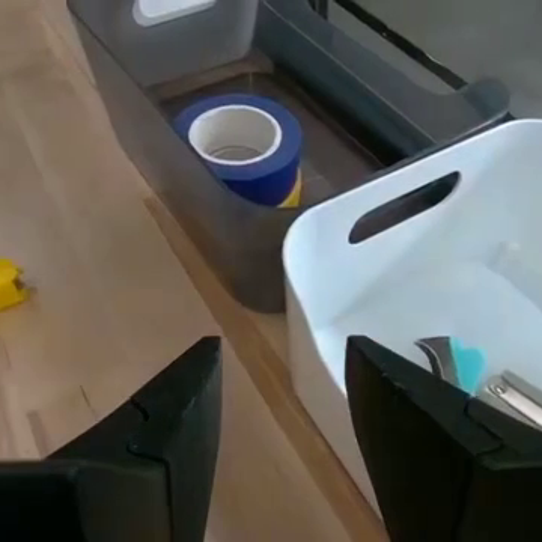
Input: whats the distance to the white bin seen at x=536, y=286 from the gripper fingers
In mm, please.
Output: The white bin seen at x=536, y=286 is 176 millimetres away.
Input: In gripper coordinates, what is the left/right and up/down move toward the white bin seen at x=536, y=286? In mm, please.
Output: The gripper should go 127 millimetres right and 32 millimetres down.
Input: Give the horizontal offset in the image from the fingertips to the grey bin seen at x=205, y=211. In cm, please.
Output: My estimate is 2.8 centimetres left.
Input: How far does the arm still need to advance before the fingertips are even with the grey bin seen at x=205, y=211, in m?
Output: I'd say 0.109 metres.
